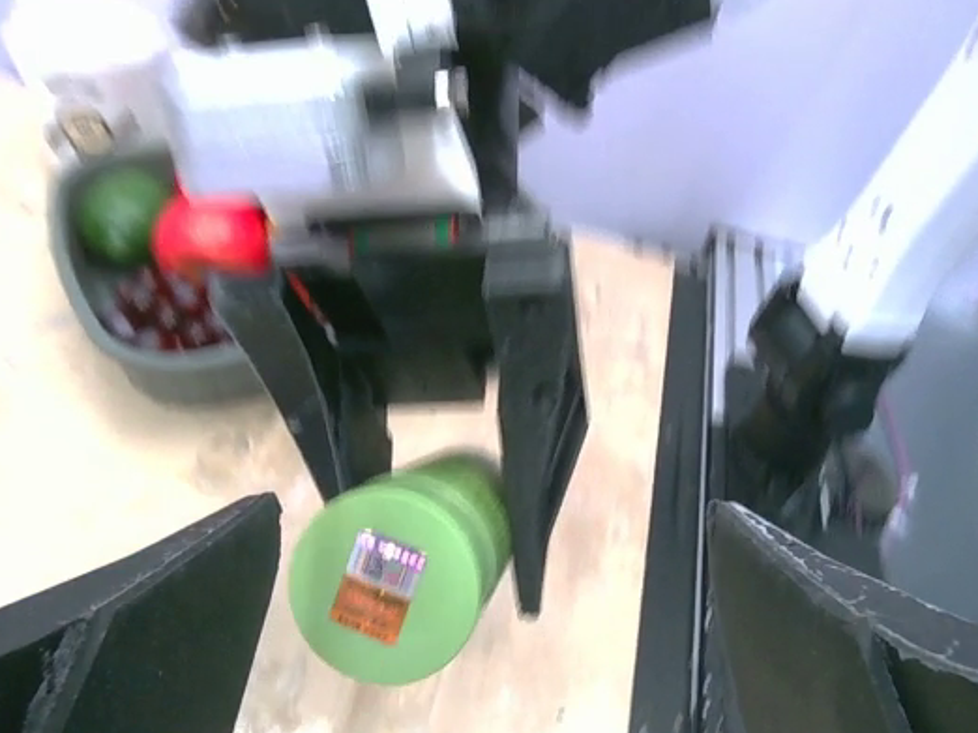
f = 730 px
**Quick sanity check: is the green lid at (396, 570) closer than 0.02 m to the end effector tips?**
no

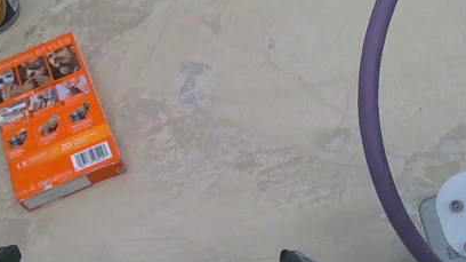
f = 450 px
**Quick sanity check: is the orange box at (59, 147) closer than 0.1 m to the end effector tips?**
no

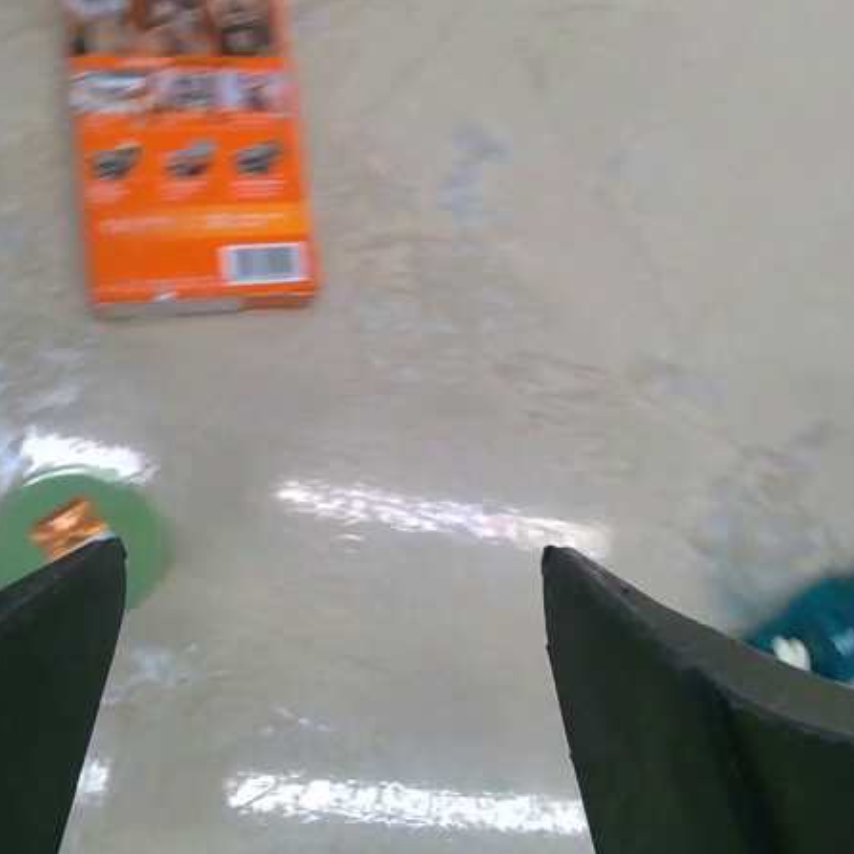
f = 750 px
**Quick sanity check: is the green lid at (98, 496) closer than 0.44 m to the end effector tips?**
yes

